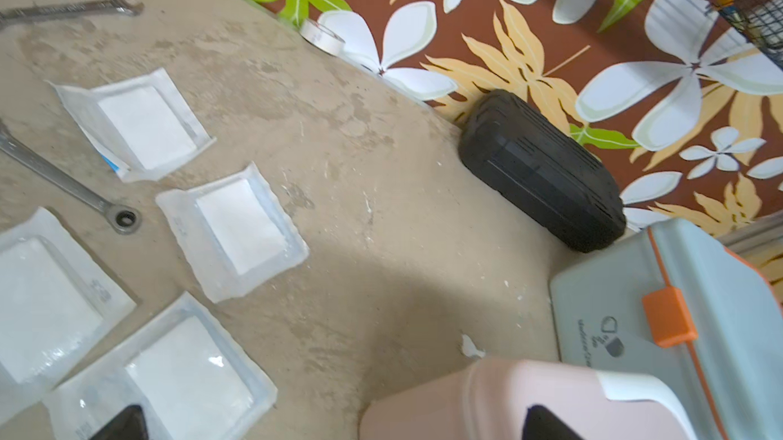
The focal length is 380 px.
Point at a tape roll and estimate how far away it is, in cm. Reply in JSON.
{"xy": [321, 36], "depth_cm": 50.2}
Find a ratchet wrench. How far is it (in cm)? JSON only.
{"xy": [49, 171], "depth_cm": 28.1}
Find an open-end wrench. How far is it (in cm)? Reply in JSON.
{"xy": [49, 10], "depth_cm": 34.8}
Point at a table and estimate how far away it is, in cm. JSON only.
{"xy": [382, 244], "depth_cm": 39.7}
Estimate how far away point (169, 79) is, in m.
0.368
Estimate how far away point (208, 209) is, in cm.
31.8
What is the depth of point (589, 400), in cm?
20.5
